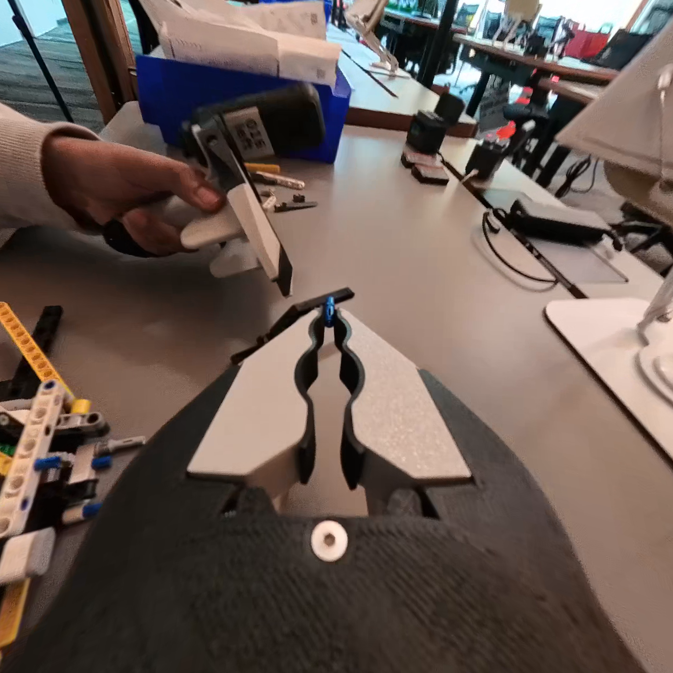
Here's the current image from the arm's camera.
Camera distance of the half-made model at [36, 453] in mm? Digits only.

130

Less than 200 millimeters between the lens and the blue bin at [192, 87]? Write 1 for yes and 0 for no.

0

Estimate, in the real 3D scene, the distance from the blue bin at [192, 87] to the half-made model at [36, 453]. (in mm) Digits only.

466

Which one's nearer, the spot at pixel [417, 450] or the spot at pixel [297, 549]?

spot at pixel [297, 549]

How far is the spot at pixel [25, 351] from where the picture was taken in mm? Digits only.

175

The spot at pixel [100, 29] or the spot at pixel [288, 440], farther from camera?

spot at pixel [100, 29]

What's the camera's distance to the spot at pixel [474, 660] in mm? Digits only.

39

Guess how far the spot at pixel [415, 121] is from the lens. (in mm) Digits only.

603

